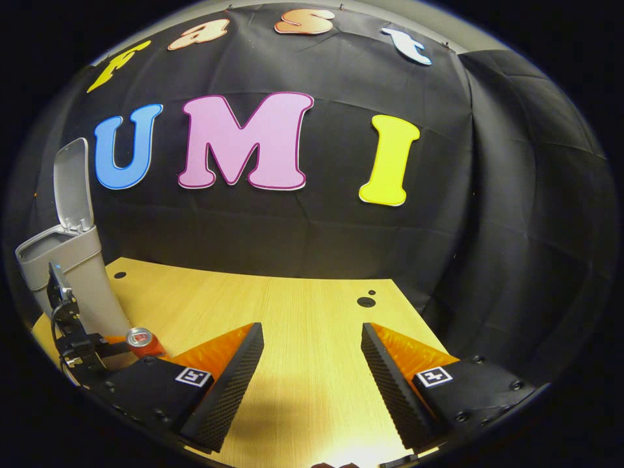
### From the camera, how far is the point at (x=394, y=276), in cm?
~71.4 centimeters.

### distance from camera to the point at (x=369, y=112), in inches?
~18.4 inches.

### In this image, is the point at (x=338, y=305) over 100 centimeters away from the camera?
No.

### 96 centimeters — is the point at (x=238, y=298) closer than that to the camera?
Yes.

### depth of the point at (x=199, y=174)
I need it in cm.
~47.6 centimeters.

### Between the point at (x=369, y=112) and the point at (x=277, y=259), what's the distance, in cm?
~56.8 centimeters.

